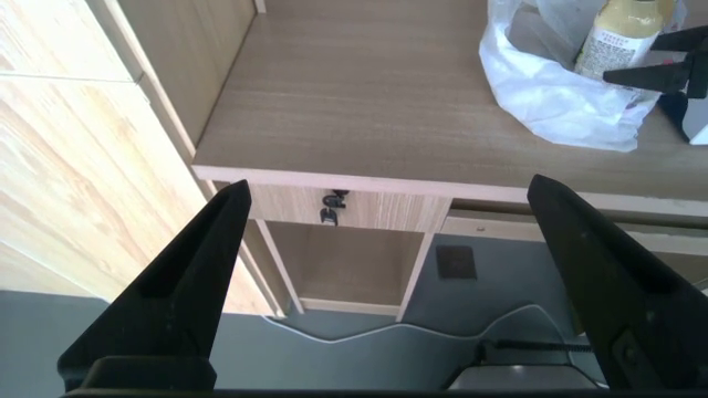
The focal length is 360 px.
### I need to know which of the point at column 433, row 33 and the point at column 615, row 65 is farther from the camera. Reply in plain English.
Of the point at column 433, row 33 and the point at column 615, row 65, the one farther from the camera is the point at column 433, row 33.

### Between the point at column 352, row 140 and the point at column 85, row 63, which is at greater depth? Reply in plain English.
Between the point at column 352, row 140 and the point at column 85, row 63, the object deeper in the scene is the point at column 352, row 140.

### What's the distance from my viewpoint to the bag at pixel column 554, row 94 (mm)? Reply in plain English.
Seen from the camera, the bag at pixel column 554, row 94 lies at a depth of 396mm.

### How far does the camera sit from the point at column 166, row 101 (mm)? Reply in plain English.
The photo places the point at column 166, row 101 at a depth of 365mm.

